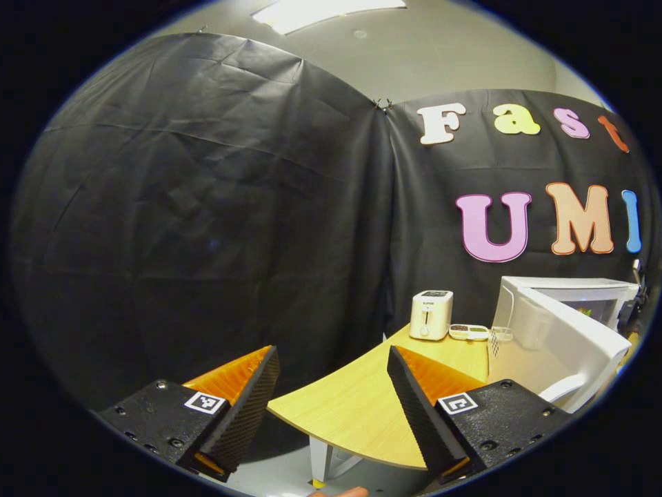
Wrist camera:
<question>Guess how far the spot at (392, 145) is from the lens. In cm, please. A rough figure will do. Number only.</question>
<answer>105</answer>
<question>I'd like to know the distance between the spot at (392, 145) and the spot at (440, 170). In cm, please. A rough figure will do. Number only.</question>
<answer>35</answer>
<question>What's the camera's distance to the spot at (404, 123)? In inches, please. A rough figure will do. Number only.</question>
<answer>40</answer>
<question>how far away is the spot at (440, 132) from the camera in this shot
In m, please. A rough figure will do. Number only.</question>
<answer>0.86</answer>
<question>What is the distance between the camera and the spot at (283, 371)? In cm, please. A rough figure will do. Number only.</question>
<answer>50</answer>
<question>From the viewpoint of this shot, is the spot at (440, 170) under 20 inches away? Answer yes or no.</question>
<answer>No</answer>
